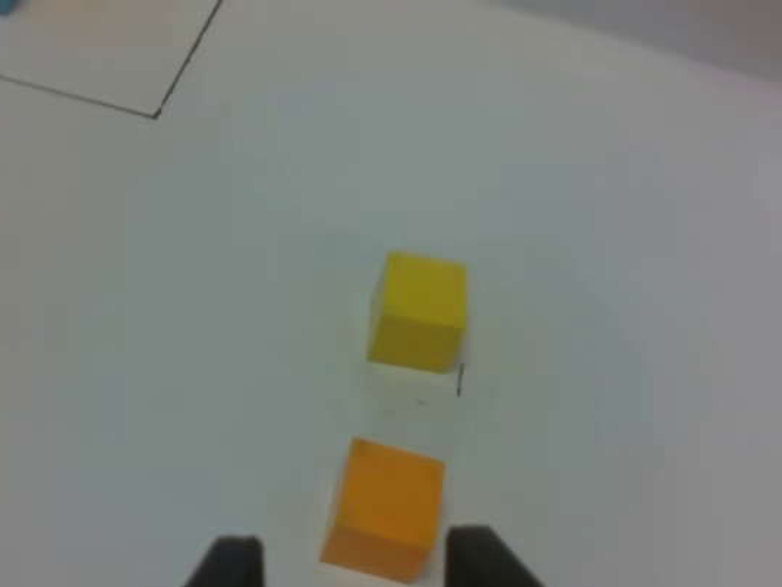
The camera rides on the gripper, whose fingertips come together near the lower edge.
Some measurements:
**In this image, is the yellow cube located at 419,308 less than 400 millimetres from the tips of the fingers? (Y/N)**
Y

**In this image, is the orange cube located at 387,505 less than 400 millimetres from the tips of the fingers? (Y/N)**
Y

